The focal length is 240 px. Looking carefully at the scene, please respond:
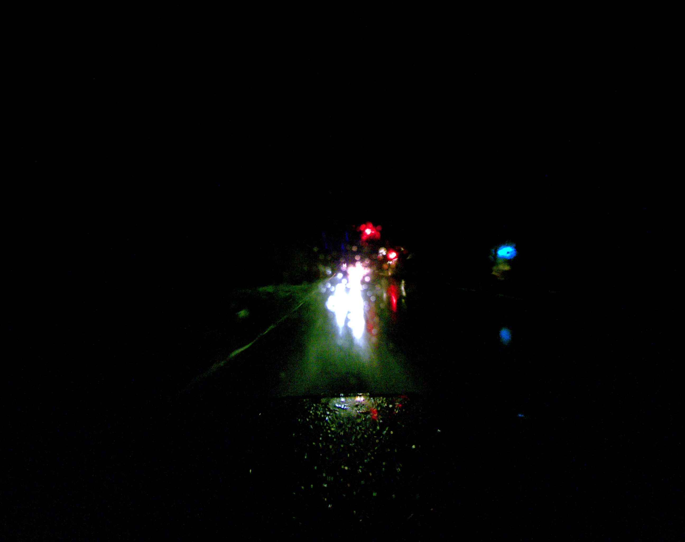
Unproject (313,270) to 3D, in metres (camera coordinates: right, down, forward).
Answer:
(-3.91, -0.45, 30.57)

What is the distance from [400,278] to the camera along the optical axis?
28146mm

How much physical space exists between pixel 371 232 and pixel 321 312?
2726 centimetres

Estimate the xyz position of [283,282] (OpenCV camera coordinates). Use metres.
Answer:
(-6.16, 0.87, 24.68)

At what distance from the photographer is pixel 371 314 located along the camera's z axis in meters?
8.68

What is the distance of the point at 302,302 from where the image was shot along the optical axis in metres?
12.3

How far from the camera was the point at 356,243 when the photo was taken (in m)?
51.1

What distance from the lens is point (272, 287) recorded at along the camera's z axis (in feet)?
70.0

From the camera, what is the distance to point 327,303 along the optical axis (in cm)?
1157

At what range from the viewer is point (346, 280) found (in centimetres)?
2361

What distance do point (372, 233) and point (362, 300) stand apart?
24.1 meters

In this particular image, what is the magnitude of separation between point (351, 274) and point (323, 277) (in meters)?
7.11

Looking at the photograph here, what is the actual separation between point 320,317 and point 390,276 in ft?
83.0

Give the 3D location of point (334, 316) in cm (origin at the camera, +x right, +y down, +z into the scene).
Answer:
(-30, 149, 831)

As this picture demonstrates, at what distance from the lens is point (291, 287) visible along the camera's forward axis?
70.6ft

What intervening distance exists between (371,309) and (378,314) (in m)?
1.04

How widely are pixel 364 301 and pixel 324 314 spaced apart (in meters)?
3.54

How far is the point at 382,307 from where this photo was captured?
10.2 metres
